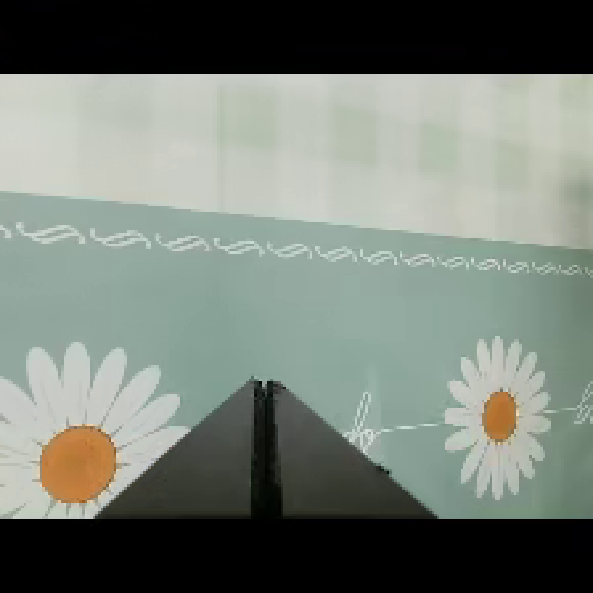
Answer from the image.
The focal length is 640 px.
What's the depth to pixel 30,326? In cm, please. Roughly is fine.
30 cm

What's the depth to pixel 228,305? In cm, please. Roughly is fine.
36 cm

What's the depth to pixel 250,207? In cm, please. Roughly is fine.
37 cm

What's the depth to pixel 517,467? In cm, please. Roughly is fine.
48 cm

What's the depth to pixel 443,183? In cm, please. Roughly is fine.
45 cm

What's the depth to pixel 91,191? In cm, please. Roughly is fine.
32 cm

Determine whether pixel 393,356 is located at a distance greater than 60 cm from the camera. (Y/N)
N

